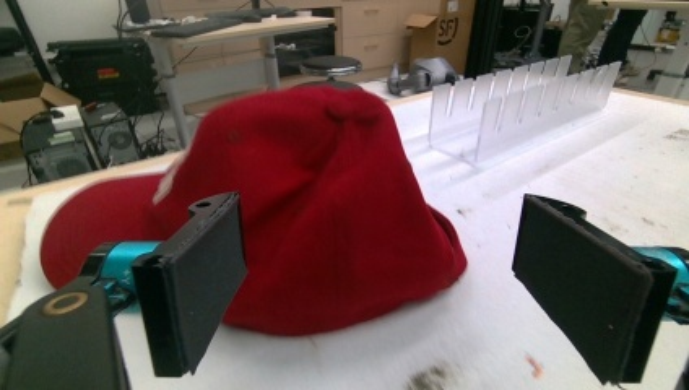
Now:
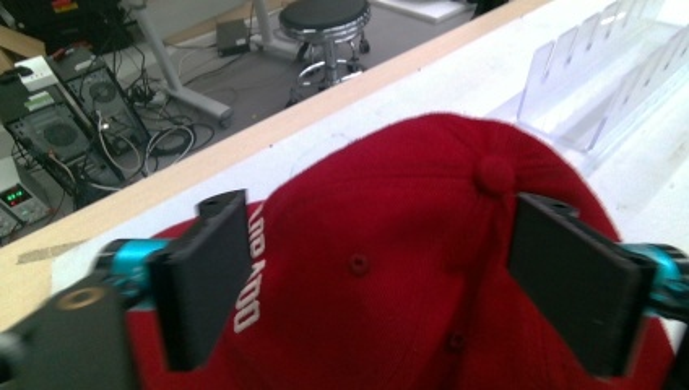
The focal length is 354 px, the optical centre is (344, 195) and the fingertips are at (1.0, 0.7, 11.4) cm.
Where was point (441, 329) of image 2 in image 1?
[290, 188]
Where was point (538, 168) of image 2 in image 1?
[368, 107]
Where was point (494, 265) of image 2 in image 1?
[332, 160]
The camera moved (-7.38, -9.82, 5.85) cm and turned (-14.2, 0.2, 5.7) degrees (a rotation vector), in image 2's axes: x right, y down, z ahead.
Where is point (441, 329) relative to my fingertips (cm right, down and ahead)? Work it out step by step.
Match in image 1: (290, 188)
Lens distortion: small
Without the rotation = (290, 188) rotated by (14.2, -0.2, -5.7) degrees = (282, 104)
Disparity in y = 104 - 329 = -225 px
Pixels from centre = 104 - 195 = -91 px
Depth = (focal length * move down - pixels from centre * move ahead) / disparity = (354 * (-9.82) - (-91) * 5.85) / (-225) = (-3476.28 - (-532.35)) / (-225) = -2943.93 / (-225) = 13.1 cm
Right of the camera = (x - centre x) * depth / focal length = (441 - 344) * 13.1 / 354 = 3.6 cm
Down from the camera = (y - centre y) * depth / focal length = (329 - 195) * 13.1 / 354 = 5.0 cm
From the fingertips = (right, down, depth) - fingertips = (3.6, 5.0, 13.1) - (1.0, 0.7, 11.4) = (2.6, 4.3, 1.7) cm
Is that point where the fingertips would close? no
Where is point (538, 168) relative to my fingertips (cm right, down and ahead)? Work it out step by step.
Match in image 1: (368, 107)
Lens distortion: small
Without the rotation = (368, 107) rotated by (14.2, -0.2, -5.7) degrees = (355, 3)
Disparity in x = 355 - 538 = -183 px
Pixels from centre = 355 - 344 = 11 px
Depth = (focal length * move right - pixels from centre * move ahead) / disparity = (354 * (-7.38) - 11 * 5.85) / (-183) = (-2612.52 - 64.35) / (-183) = -2676.87 / (-183) = 14.6 cm
Right of the camera = (x - centre x) * depth / focal length = (538 - 344) * 14.6 / 354 = 8.0 cm
Down from the camera = (y - centre y) * depth / focal length = (168 - 195) * 14.6 / 354 = -1.1 cm
From the fingertips = (right, down, depth) - fingertips = (8.0, -1.1, 14.6) - (1.0, 0.7, 11.4) = (7.0, -1.8, 3.2) cm
Is that point where the fingertips would close? no
